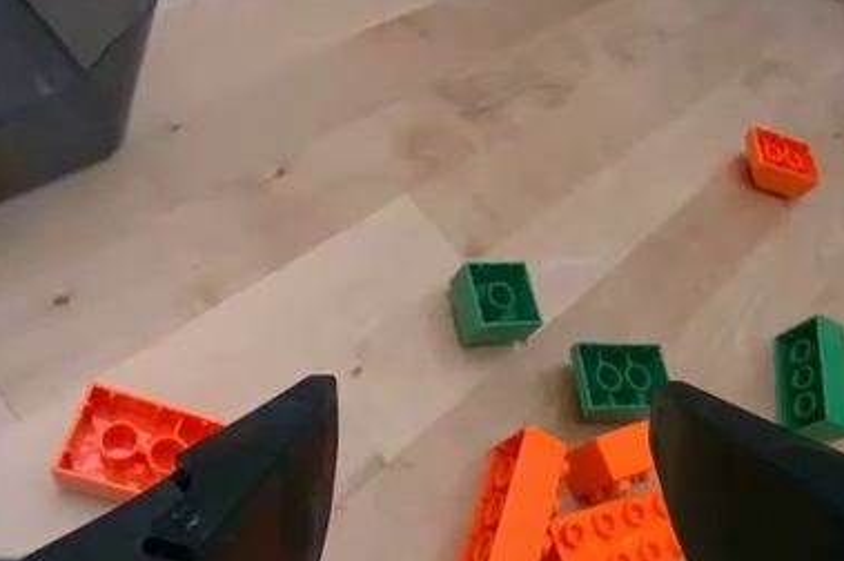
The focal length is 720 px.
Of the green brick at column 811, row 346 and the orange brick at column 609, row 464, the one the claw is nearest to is the orange brick.
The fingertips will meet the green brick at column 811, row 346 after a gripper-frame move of 194 mm to the right, 100 mm down and 252 mm forward.
